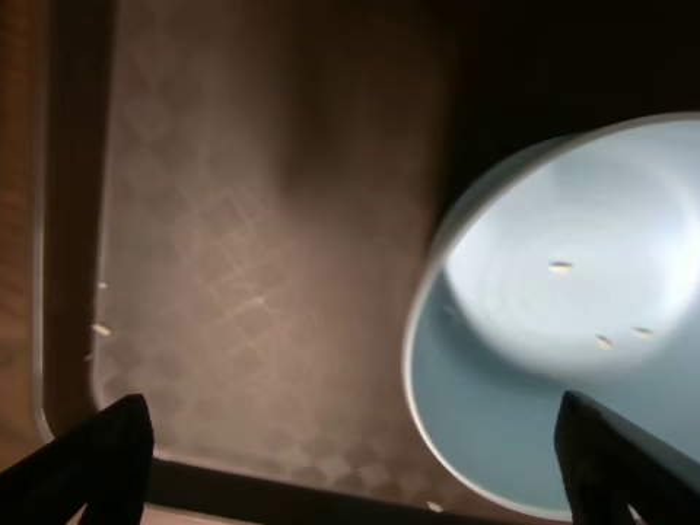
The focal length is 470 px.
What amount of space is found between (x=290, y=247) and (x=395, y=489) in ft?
0.41

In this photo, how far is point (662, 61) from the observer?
141mm

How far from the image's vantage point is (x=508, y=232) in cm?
15.9

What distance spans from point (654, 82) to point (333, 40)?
0.327 feet

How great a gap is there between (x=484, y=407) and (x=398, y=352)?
0.04m

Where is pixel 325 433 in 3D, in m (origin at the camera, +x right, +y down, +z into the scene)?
(-0.010, 0.072, 0.199)

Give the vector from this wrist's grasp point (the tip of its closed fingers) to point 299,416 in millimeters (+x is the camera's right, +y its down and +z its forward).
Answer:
(-22, 29, 100)

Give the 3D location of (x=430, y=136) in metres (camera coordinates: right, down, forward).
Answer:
(0.026, -0.040, 0.150)

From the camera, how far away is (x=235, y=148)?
0.15 meters

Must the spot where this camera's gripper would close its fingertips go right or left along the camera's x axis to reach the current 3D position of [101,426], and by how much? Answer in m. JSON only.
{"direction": "left", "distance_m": 0.040}

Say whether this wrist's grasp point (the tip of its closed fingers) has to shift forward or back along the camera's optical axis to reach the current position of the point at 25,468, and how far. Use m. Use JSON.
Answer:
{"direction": "back", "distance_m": 0.035}

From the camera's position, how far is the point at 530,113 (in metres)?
0.15

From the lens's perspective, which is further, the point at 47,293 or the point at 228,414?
the point at 228,414

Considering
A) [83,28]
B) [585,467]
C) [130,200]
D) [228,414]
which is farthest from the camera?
[228,414]

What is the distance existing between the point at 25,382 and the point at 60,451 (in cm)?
15.4

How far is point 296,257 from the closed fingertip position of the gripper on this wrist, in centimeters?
8.3

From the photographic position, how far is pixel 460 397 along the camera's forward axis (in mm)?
163

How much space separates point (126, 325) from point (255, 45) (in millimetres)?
110

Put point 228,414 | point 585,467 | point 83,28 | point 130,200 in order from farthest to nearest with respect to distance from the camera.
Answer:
point 228,414 > point 130,200 > point 83,28 > point 585,467

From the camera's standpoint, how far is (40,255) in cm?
16.4

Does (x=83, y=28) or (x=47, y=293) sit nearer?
(x=83, y=28)

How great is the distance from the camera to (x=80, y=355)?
0.593 feet

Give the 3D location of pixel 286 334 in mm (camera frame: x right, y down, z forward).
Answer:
(-24, 27, 179)

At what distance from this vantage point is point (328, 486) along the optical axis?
21.1cm

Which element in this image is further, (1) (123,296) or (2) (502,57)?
(1) (123,296)

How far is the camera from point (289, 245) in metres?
0.17

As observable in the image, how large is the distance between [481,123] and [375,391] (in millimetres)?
109
